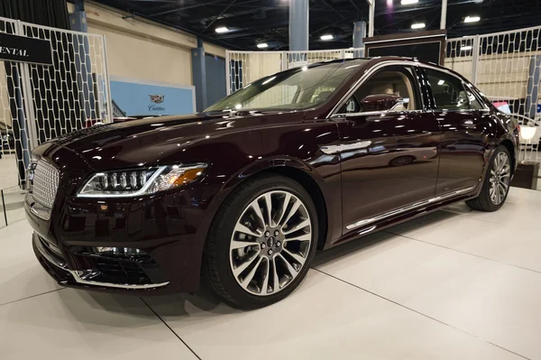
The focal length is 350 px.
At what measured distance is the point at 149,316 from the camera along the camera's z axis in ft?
5.37

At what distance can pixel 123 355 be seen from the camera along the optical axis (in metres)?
1.37

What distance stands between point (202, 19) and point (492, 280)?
517 inches

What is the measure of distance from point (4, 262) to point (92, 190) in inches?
60.0

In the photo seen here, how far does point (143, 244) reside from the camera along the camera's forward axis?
52.2 inches

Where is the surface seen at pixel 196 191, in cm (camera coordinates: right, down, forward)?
(-29, 5, 137)

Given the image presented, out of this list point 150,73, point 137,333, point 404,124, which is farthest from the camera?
point 150,73

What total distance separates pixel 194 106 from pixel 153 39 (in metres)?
4.64

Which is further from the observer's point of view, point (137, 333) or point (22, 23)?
point (22, 23)

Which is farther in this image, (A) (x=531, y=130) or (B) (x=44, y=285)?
(A) (x=531, y=130)

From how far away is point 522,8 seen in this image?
12.3m

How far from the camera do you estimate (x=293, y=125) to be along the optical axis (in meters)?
1.72

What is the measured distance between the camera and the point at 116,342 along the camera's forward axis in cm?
145

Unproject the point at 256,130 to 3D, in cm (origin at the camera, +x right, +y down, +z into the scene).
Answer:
(-6, -23, 161)

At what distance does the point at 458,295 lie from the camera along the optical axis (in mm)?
1779

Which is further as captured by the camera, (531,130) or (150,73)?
(150,73)

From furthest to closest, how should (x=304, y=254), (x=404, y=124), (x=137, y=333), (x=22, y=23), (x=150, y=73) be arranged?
(x=150, y=73) > (x=22, y=23) > (x=404, y=124) > (x=304, y=254) > (x=137, y=333)

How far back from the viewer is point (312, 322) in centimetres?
156

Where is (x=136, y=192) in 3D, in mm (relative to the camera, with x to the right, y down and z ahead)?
(-510, 48, 1323)

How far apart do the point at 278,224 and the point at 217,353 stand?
1.99 ft

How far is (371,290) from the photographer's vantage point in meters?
1.85

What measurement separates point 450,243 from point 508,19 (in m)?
15.2

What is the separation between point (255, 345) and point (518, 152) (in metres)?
3.30
